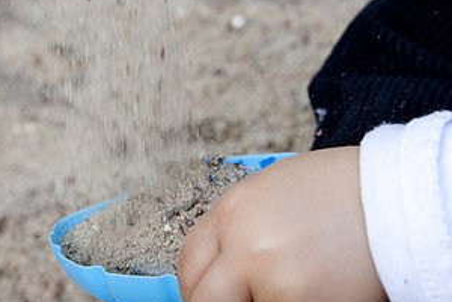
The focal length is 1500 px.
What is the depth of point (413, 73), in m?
0.631
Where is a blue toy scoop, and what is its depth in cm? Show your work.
Location: (137, 286)
Opposite edges: (86, 289), (288, 156)
Apparent size = √((288 - 86)² + (289 - 156)²) = 242 px
True size ≈ 8.9 cm
Depth = focal length × true size / apparent size = 1500 × 8.9 / 242 = 55.2 cm
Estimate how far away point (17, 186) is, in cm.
78.1
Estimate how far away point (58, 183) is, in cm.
77.7
